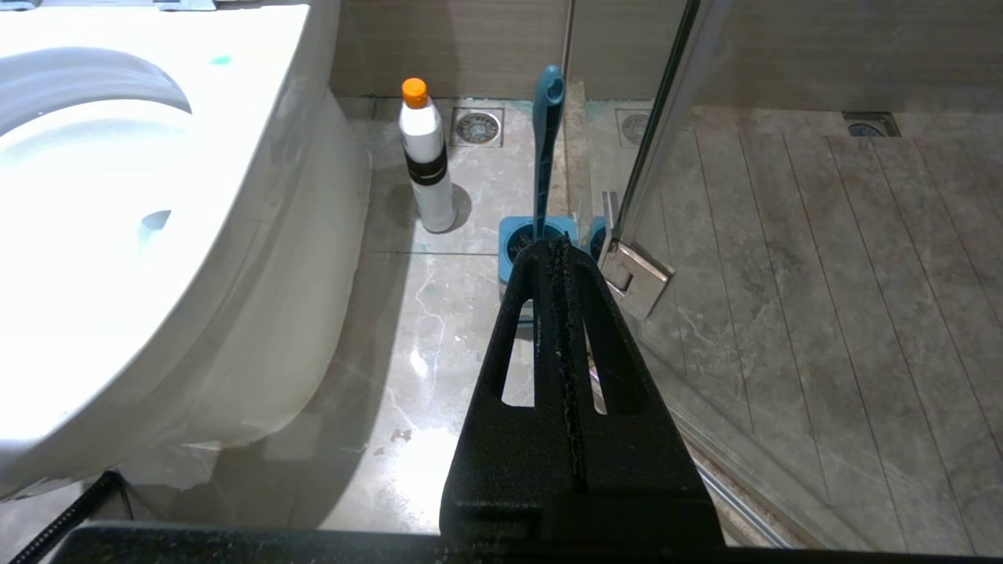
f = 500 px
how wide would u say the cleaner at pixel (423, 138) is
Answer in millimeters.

54 mm

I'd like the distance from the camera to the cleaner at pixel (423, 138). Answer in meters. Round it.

0.64 m

